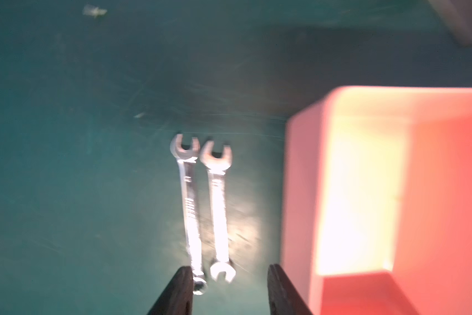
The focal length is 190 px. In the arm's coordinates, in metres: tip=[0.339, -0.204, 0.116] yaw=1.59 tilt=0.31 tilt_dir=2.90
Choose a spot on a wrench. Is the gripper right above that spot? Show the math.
Wrench: at (217, 165)
Spot straight below the gripper: (224, 186)
Offset right in the image: about -0.008 m
Offset up in the image: about 0.021 m
Image right, in the arm's axes = (cos(yaw), sin(yaw)) = (cos(1.59), sin(1.59)) = (-0.019, 1.000)
Image up, in the arm's axes = (-sin(yaw), cos(yaw)) = (-1.000, -0.019)
Move = offset right * image right + offset up * image up = -0.008 * (-0.019, 1.000) + 0.021 * (-1.000, -0.019) = (-0.021, -0.008) m
Goal = tip + move = (0.339, -0.204) + (-0.021, -0.008) = (0.318, -0.212) m
Length of the move = sqrt((-0.021)^2 + (-0.008)^2) = 0.022 m
Lined up (within 0.02 m)? 0.022 >= 0.02, so no
